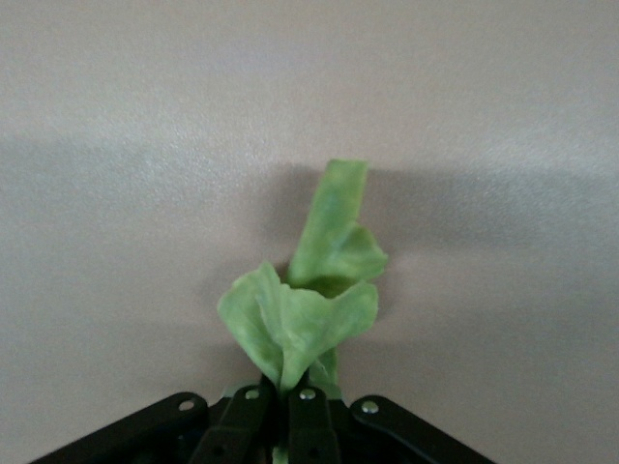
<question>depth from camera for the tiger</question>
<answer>This image doesn't seem to have a tiger in it.</answer>
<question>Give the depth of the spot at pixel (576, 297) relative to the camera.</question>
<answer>0.155 metres</answer>
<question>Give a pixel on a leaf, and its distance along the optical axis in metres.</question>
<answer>(309, 304), 0.137 metres</answer>
